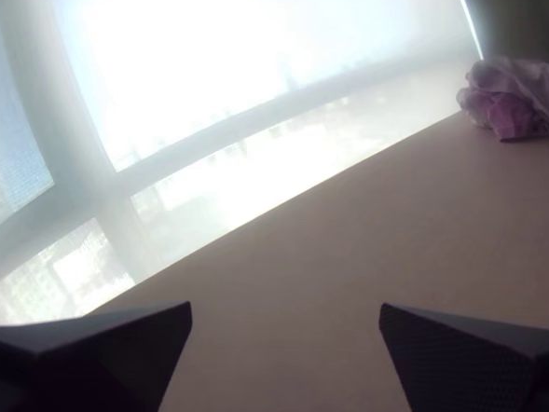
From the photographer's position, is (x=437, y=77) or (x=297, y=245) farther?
(x=437, y=77)

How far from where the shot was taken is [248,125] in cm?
71.8

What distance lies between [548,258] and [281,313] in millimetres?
241

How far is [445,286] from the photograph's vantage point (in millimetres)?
224

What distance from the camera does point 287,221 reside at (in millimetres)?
454

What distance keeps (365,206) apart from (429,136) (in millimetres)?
292

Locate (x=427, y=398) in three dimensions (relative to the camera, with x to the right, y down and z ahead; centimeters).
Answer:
(4.2, 5.3, 7.0)

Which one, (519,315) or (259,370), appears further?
(259,370)

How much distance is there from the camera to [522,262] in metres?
0.204

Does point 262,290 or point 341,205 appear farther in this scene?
point 341,205

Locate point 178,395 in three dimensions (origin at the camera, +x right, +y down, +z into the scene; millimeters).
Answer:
(-80, 153, 221)

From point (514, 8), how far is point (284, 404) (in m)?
1.421

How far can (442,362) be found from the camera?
0.212 ft

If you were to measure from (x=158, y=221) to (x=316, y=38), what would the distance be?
0.590m

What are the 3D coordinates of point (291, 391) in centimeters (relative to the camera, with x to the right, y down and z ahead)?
(1.1, 12.5, 19.2)

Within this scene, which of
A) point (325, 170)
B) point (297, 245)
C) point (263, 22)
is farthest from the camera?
point (325, 170)

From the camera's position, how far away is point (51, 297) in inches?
23.09

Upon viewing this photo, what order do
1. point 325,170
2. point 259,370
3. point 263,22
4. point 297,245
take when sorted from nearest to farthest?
point 259,370 < point 297,245 < point 263,22 < point 325,170

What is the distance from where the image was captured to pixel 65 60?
1.757 ft

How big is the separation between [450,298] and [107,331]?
0.763 feet

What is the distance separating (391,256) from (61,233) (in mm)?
643

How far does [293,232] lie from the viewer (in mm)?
415

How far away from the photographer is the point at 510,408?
3.8 cm
